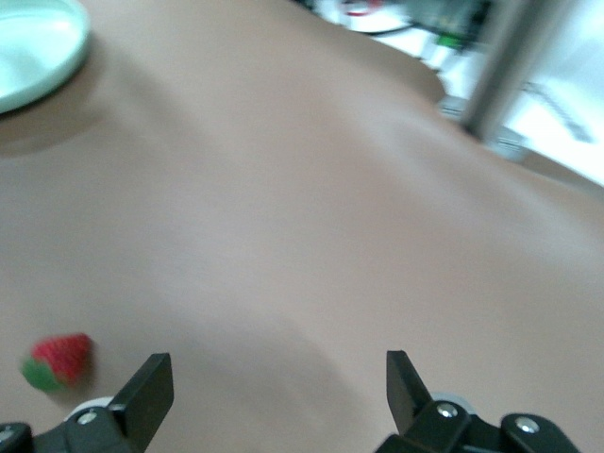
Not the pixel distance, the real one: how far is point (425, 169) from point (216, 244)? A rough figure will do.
Around 18 centimetres.
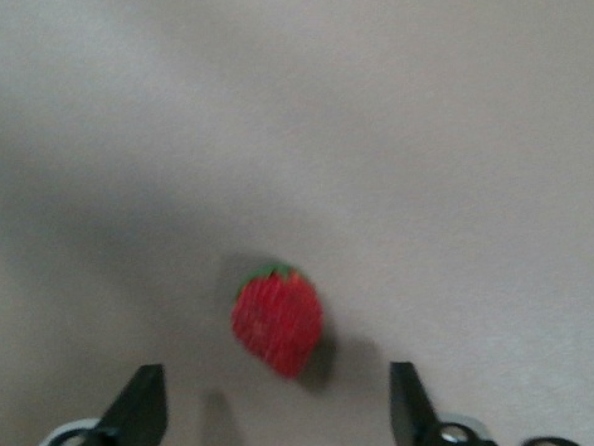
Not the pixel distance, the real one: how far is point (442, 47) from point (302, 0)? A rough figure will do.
Around 6 centimetres.
